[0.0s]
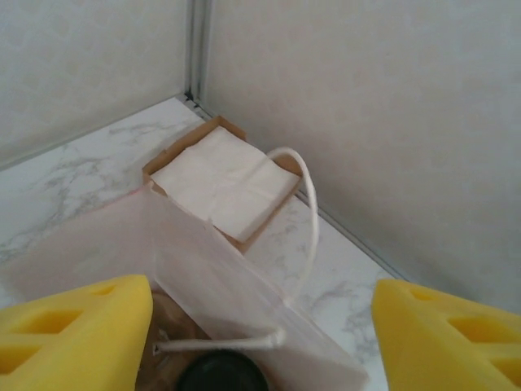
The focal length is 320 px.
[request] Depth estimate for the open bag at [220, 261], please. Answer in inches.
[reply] about 10.0in
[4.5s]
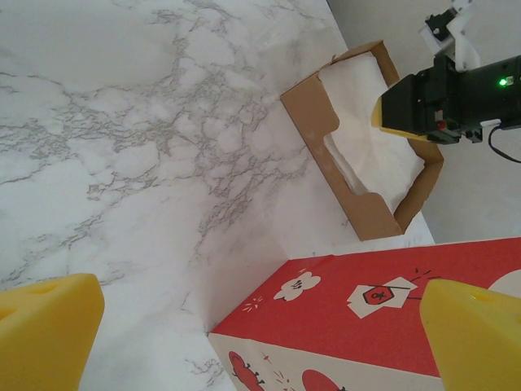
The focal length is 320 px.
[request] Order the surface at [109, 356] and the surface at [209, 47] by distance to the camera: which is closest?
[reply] the surface at [109, 356]
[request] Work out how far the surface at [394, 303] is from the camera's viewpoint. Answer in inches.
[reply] about 6.7in
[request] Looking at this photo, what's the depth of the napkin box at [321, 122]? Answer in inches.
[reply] about 13.7in
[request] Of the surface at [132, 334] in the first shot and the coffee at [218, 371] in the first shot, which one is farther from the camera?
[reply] the coffee at [218, 371] in the first shot
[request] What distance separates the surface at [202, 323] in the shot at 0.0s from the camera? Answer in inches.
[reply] about 14.7in
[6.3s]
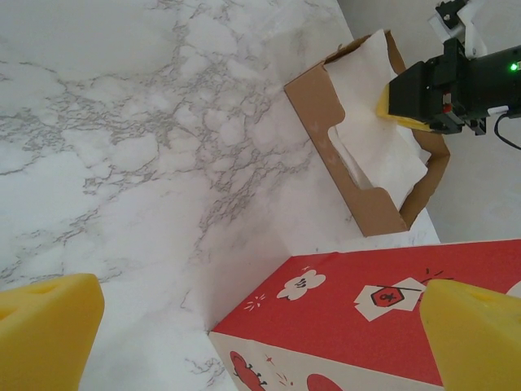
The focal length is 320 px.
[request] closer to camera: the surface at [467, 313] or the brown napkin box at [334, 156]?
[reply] the surface at [467, 313]
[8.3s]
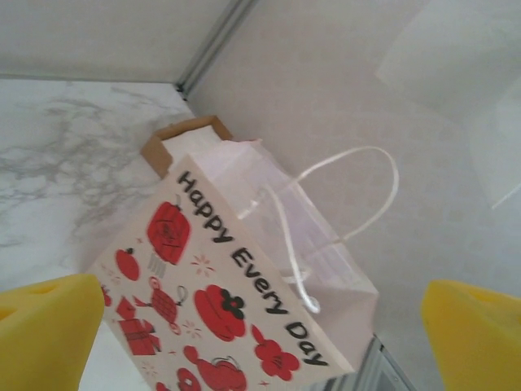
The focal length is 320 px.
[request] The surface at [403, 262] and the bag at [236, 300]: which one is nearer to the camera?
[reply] the bag at [236, 300]
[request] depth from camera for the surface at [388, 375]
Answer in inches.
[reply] about 27.3in
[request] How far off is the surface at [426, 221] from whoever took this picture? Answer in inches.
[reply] about 24.7in
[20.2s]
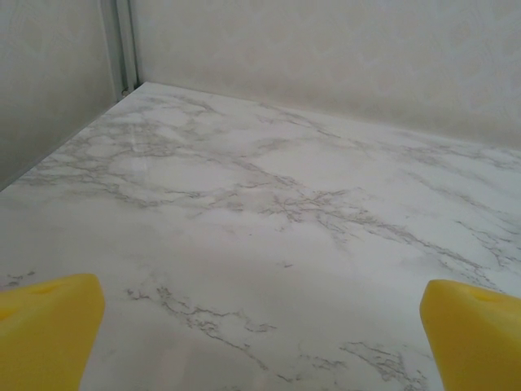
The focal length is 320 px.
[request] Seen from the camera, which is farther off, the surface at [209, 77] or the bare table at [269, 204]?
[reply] the surface at [209, 77]
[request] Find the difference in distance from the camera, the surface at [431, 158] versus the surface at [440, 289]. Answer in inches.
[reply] about 11.9in
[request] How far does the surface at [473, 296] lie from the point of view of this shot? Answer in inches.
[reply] about 3.1in
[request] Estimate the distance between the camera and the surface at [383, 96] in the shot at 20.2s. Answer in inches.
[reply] about 17.7in
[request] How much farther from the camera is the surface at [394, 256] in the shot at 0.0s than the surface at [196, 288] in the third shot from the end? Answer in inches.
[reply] 14.3in
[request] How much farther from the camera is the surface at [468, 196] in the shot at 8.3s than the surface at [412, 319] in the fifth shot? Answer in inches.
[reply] 14.4in
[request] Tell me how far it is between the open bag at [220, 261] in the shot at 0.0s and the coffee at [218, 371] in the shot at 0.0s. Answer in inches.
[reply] about 4.5in
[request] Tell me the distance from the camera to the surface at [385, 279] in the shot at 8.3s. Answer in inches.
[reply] about 27.6in
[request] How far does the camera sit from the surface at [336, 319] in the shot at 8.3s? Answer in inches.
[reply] about 12.7in
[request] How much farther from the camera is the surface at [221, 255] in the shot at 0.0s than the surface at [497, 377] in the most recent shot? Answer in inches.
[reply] 7.1in
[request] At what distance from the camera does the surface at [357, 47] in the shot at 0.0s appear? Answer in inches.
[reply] about 18.4in
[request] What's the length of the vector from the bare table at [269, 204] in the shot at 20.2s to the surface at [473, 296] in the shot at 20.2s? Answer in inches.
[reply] about 8.4in
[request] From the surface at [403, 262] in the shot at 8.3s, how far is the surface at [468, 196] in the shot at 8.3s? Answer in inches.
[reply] about 7.3in
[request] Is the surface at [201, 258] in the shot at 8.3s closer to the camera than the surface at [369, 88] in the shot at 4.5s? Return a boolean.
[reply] true
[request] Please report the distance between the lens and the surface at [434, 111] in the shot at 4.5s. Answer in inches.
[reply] about 11.8in
